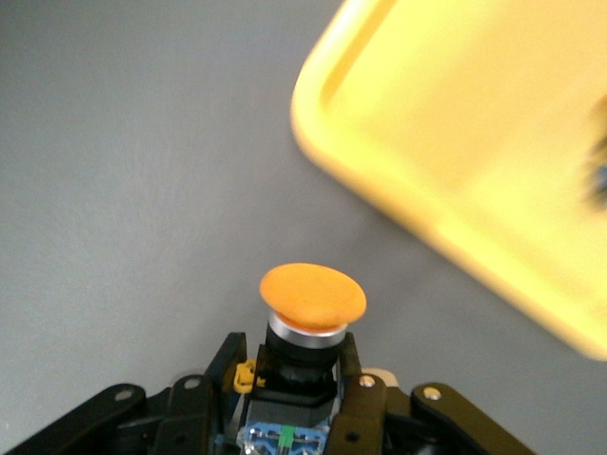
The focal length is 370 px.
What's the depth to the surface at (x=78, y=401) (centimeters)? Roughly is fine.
33
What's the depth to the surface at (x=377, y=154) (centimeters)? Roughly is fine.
25
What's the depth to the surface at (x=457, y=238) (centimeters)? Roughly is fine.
24
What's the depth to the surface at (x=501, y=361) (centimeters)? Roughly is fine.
32
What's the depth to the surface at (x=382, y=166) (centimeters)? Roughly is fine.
24
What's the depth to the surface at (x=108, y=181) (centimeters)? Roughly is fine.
26
